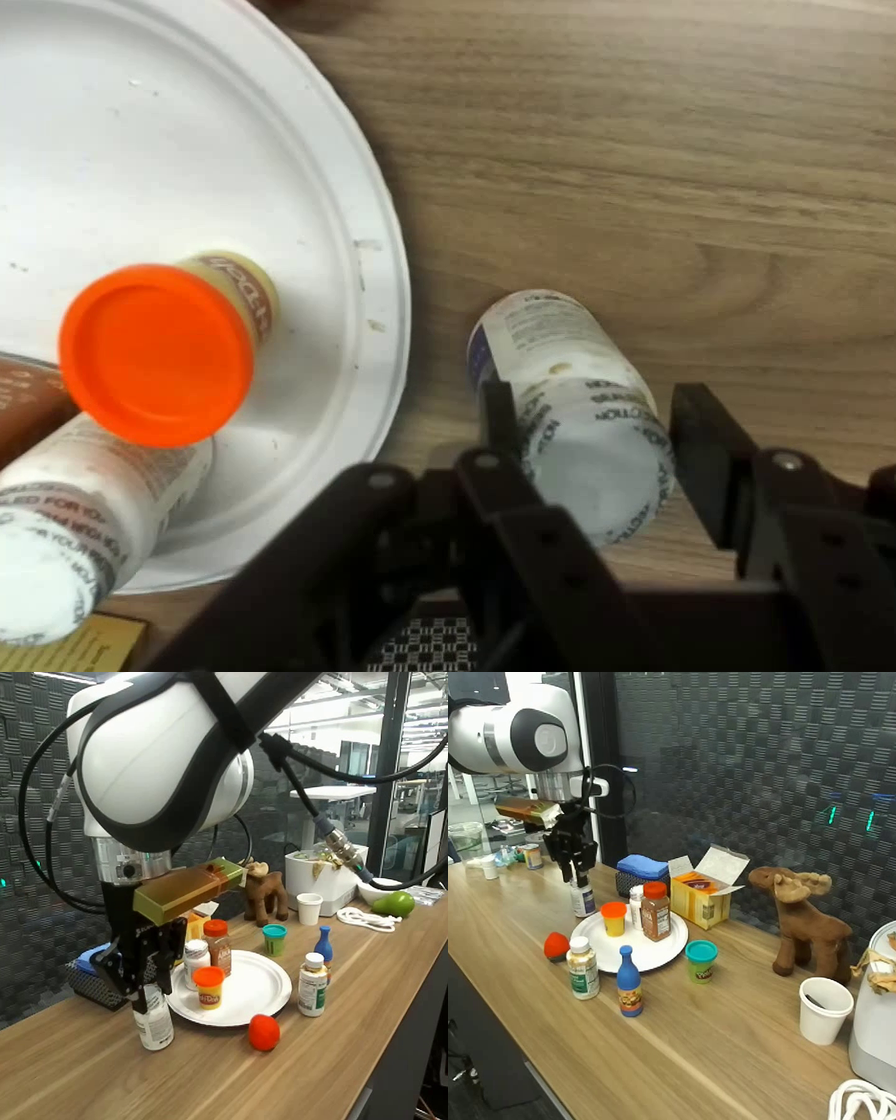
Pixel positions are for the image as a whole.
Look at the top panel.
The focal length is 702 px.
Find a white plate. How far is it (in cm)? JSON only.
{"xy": [93, 155], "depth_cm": 22.5}
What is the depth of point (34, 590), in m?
0.17
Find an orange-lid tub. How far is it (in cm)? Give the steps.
Location: (162, 352)
Edges: (157, 264), (187, 446)
Size in pixels = sqrt((187 - 157)^2 + (446 - 264)^2) = 184 px
Real size ≈ 5.1 cm
Distance = focal length * real size / size in pixels = 702 * 5.1 / 184 = 19.5 cm
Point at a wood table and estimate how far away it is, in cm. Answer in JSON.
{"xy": [715, 175], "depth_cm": 22.7}
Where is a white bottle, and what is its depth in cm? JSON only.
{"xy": [567, 341], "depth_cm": 18.3}
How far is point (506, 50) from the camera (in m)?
0.22
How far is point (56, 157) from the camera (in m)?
0.23
